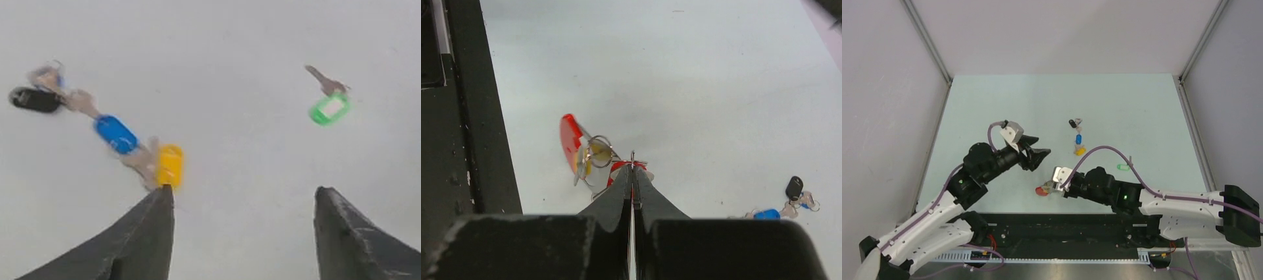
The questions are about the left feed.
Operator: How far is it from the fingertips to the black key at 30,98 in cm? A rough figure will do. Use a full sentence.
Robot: The black key at 30,98 lies roughly 38 centimeters from the fingertips.
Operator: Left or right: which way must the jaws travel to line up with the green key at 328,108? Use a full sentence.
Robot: Relative to my fingers, the green key at 328,108 is on my right.
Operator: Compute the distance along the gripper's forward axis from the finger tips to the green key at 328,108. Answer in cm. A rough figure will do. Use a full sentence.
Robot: Only counting the approach direction, the green key at 328,108 is forward of the fingertip plane by 28 centimeters.
